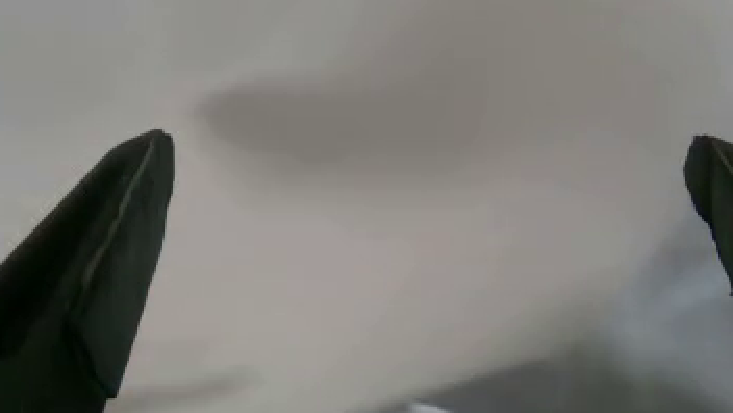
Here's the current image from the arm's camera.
Question: Depth reading at point [629, 322]?
A: 193.1 cm
B: 92.6 cm
C: 133.7 cm
D: 64.1 cm
Answer: D

Question: is point [661, 328] further away than 39 cm from cam
A: No
B: Yes
Answer: B

Question: How far is point [646, 393] from where the picture was taken?
A: 62.9 cm
B: 113.1 cm
C: 203.2 cm
D: 35.0 cm
Answer: A

Question: How much distance separates the camera from point [686, 378]?
A: 60.7 cm
B: 15.2 cm
C: 7.6 cm
D: 30.3 cm
Answer: A

Question: So how far is point [661, 328] from point [629, 322]?
A: 5.5 cm
B: 3.0 cm
Answer: B

